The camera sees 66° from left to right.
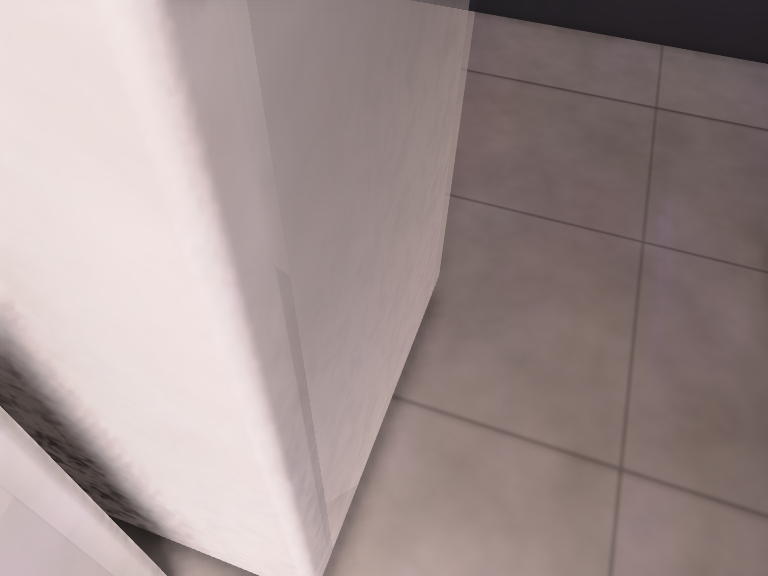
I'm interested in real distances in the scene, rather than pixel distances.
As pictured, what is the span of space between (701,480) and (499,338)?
1.437 feet

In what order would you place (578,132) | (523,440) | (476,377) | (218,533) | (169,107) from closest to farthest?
(169,107) → (218,533) → (523,440) → (476,377) → (578,132)

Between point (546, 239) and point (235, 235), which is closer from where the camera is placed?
point (235, 235)

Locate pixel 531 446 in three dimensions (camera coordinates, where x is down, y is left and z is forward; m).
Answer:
(0.289, -0.269, 1.080)

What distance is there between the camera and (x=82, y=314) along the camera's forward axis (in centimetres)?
42.5

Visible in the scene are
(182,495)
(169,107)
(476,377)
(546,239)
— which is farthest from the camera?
(546,239)

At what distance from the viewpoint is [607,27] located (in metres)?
2.046

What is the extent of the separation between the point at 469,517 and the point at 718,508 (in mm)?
429

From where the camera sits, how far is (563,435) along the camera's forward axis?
43.12 inches

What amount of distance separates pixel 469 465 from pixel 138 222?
86.7 centimetres

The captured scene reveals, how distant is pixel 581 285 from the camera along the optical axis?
132.9 cm

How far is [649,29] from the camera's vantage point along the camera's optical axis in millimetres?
2006

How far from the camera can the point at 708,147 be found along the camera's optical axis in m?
1.664

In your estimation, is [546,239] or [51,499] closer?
[51,499]

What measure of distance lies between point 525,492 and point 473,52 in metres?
1.481

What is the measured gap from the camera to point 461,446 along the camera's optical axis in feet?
3.536

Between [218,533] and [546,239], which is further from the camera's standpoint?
[546,239]

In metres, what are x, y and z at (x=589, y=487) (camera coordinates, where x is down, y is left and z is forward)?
(0.347, -0.358, 1.033)

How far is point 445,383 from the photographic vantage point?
1.161 meters

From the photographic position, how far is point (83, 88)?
0.831ft

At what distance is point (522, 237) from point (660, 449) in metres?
0.565

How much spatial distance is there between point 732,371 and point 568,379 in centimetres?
33.6

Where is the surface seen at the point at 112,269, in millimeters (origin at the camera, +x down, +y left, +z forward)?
(-11, 165, 361)
